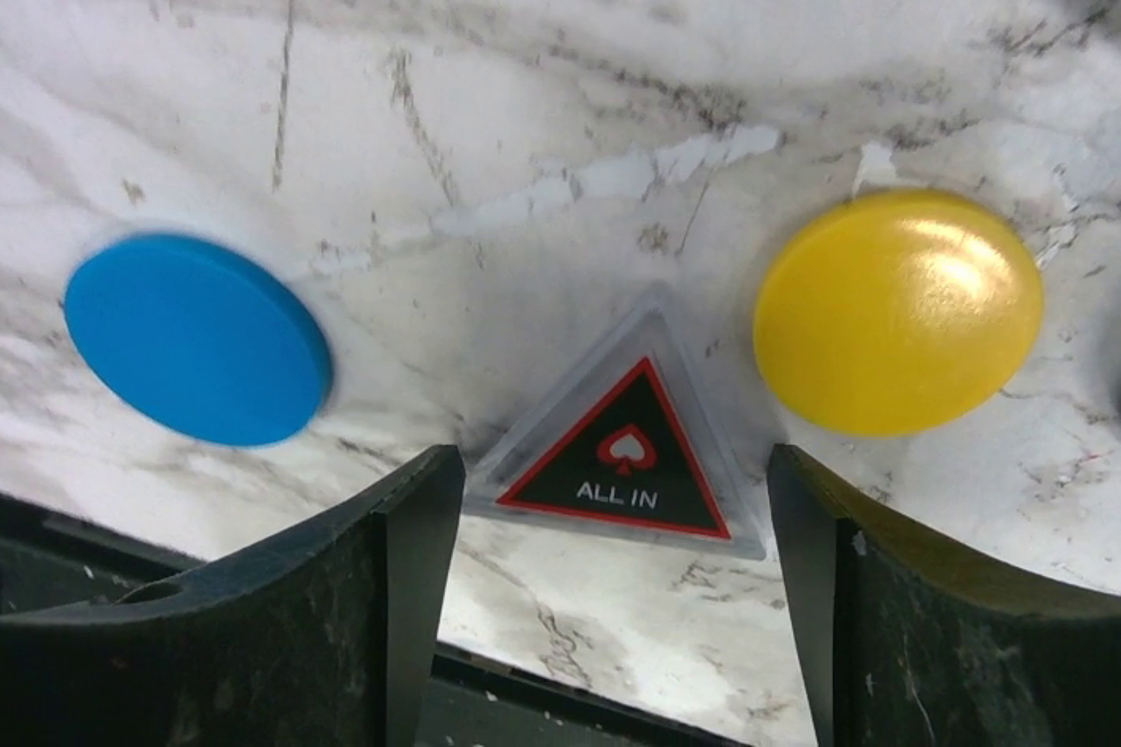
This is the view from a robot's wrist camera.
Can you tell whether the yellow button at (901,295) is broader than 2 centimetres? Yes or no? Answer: Yes.
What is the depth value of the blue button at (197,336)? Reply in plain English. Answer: About 13.6 centimetres.
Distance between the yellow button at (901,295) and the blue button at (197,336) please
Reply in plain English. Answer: About 13.5 centimetres.
